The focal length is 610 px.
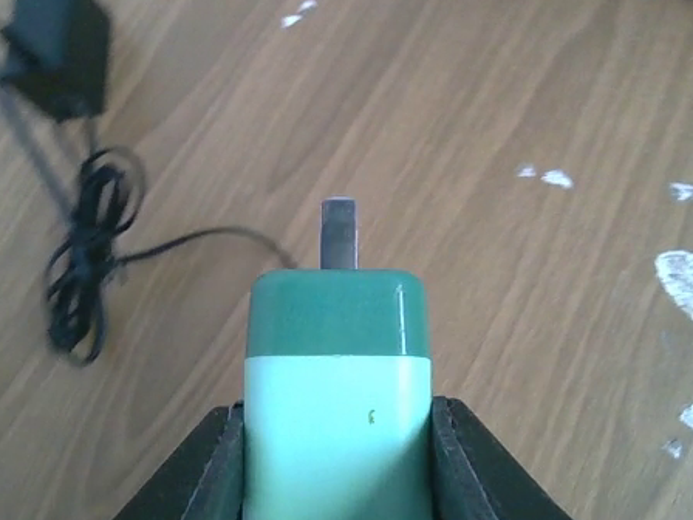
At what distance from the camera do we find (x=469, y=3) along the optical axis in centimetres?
23.3

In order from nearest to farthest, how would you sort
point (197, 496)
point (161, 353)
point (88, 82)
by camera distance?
1. point (197, 496)
2. point (161, 353)
3. point (88, 82)

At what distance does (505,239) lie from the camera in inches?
8.05

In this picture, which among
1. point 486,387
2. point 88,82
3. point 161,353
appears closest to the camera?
point 486,387

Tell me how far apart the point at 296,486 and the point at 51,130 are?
0.221 m

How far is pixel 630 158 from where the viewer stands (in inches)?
8.08

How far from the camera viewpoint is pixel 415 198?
21.4cm

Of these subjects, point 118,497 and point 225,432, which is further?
point 118,497

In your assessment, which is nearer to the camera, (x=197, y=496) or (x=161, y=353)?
(x=197, y=496)

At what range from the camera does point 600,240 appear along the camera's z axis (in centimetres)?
19.9

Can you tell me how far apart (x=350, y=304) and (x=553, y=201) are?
14.0 cm

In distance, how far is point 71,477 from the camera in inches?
8.09

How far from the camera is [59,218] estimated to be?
0.771 ft

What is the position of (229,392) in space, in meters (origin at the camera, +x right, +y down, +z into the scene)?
(-0.039, 0.044, 0.205)

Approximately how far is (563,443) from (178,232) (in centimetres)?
14.8

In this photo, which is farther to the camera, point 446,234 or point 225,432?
point 446,234

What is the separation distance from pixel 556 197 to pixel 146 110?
162 millimetres

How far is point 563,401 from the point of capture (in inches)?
7.38

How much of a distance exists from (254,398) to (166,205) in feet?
0.525

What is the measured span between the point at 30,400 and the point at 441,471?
7.27 inches

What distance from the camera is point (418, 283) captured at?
9.0 cm

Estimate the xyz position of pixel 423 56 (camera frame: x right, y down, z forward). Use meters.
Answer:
(0.029, -0.078, 0.229)

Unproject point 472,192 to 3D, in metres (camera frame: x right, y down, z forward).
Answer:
(0.044, -0.024, 0.211)
